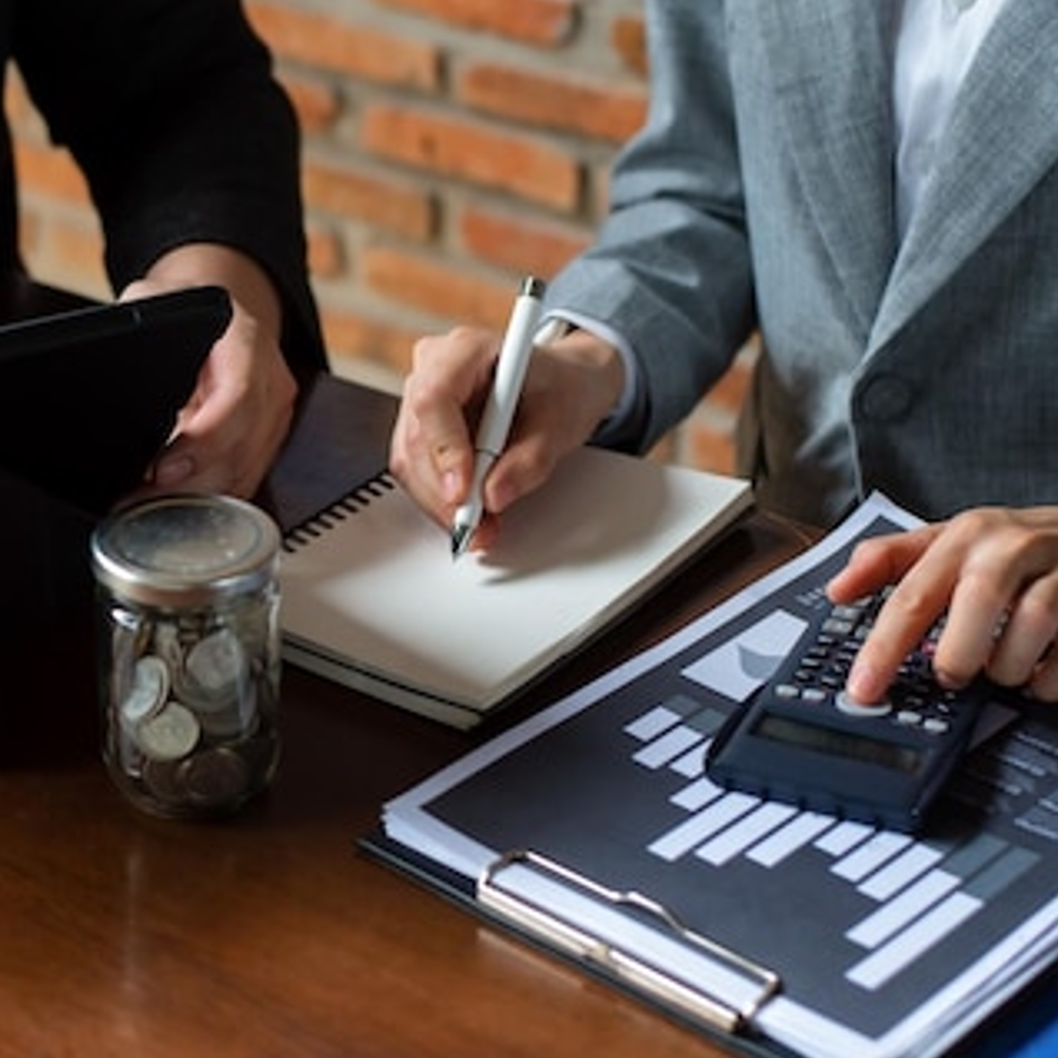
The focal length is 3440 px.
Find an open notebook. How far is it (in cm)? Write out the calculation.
Pixel: (494, 597)
Edges: (284, 640), (750, 504)
Span in the image = sqrt((750 - 284)^2 + (640 - 504)^2) = 485 px
True span ≈ 17.4 cm
Distance = focal length * true span / span in the image = 3440 * 17.4 / 485 = 123.4 cm
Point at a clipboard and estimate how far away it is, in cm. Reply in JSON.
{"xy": [643, 976], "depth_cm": 104.4}
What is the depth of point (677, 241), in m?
1.486
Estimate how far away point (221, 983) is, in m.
1.056
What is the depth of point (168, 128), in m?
1.552
